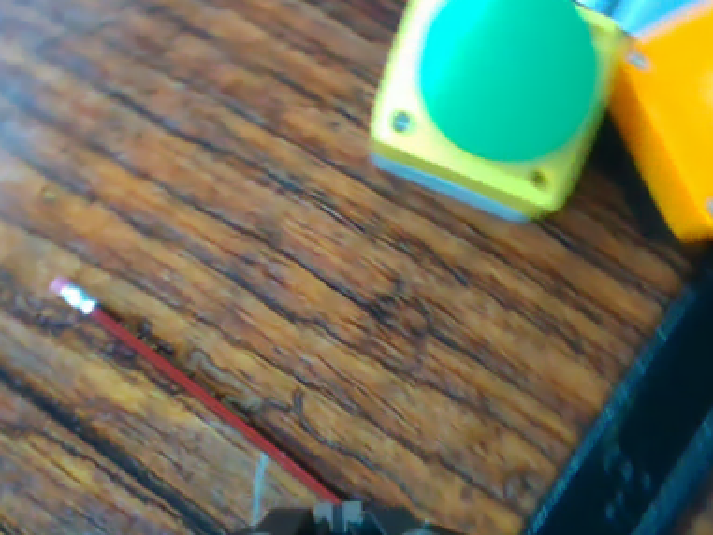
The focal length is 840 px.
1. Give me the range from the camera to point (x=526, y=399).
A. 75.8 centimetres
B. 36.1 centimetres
B
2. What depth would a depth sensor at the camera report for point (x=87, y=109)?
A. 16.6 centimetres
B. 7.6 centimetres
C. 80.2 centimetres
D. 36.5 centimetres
D
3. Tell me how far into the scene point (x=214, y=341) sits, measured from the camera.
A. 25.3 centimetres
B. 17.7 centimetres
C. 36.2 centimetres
C
